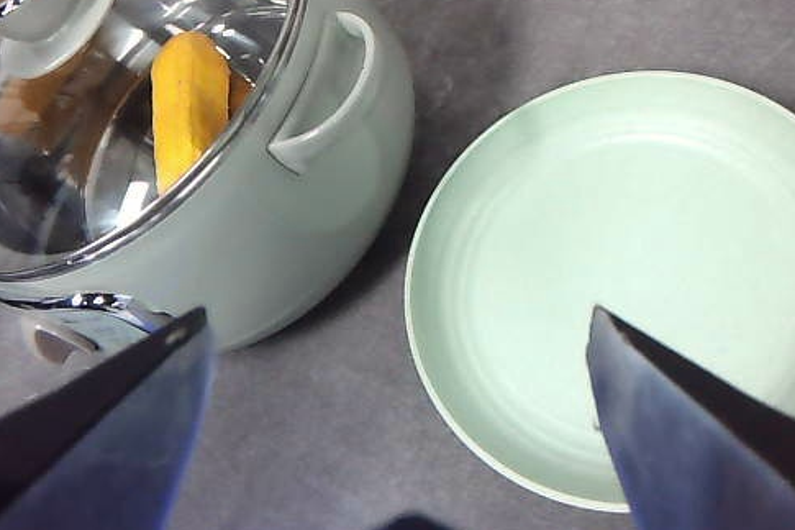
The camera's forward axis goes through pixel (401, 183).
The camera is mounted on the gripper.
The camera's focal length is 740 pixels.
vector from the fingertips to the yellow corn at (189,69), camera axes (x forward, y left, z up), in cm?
(29.4, 12.3, 9.1)

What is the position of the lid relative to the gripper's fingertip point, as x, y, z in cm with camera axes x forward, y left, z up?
(29.0, 20.8, 3.0)

